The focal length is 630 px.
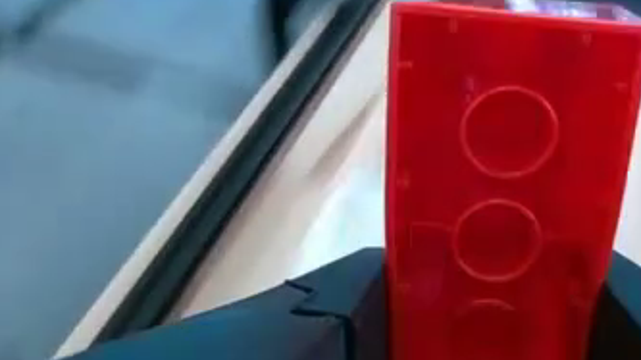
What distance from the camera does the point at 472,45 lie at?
7.3 centimetres

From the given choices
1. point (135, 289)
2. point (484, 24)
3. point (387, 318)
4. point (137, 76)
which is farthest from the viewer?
point (137, 76)

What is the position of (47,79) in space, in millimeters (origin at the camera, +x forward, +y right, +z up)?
(1852, -744, 278)

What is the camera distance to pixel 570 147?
0.07 metres

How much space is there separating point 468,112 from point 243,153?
1.258ft

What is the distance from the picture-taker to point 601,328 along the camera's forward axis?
0.08m

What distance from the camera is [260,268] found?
1.335 ft

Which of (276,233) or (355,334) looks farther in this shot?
(276,233)

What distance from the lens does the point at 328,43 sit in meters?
0.52

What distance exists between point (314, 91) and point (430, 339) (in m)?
0.42

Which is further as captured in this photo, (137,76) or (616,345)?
(137,76)

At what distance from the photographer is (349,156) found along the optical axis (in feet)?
1.50

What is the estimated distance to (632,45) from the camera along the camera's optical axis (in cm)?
7.0

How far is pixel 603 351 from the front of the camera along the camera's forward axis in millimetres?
81

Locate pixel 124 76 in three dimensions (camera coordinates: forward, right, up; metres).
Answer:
(1.852, -0.541, 0.293)

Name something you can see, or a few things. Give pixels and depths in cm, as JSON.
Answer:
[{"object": "red block", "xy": [512, 183], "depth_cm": 7.8}]

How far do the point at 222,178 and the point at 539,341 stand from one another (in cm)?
36.9

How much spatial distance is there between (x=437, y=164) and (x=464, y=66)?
0.043 feet
